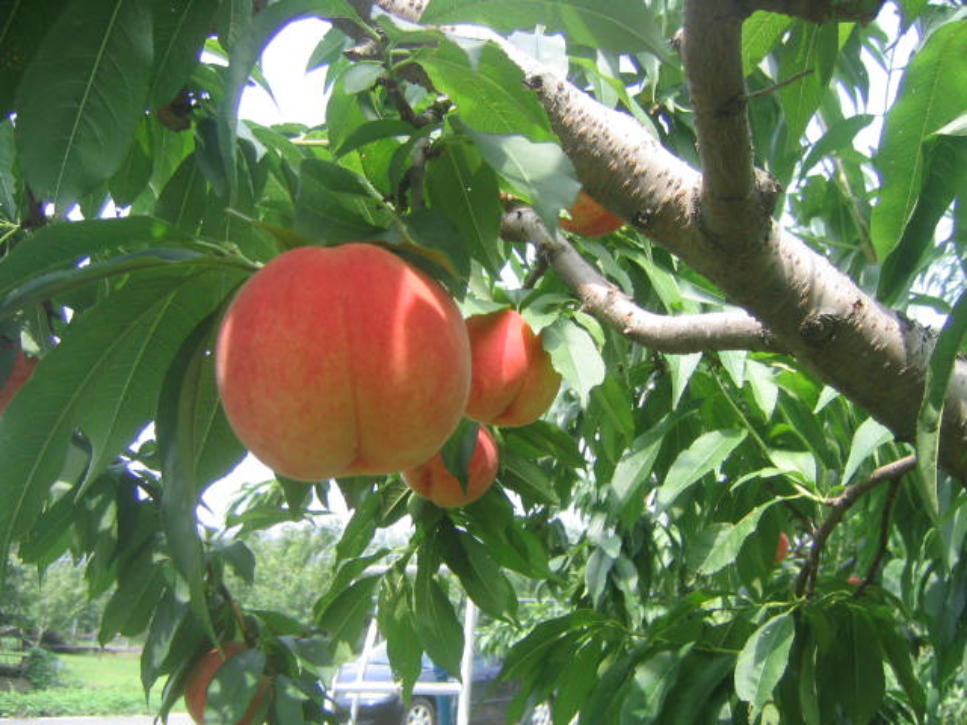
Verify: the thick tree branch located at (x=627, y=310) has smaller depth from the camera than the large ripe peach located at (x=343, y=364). nope
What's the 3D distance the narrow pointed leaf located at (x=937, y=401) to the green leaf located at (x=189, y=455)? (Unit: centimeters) 25.1 centimetres
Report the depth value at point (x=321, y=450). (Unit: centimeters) 46.6 centimetres
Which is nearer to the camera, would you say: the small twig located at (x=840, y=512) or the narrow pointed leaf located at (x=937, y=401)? the narrow pointed leaf
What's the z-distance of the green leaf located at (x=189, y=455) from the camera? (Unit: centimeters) 48.9 centimetres
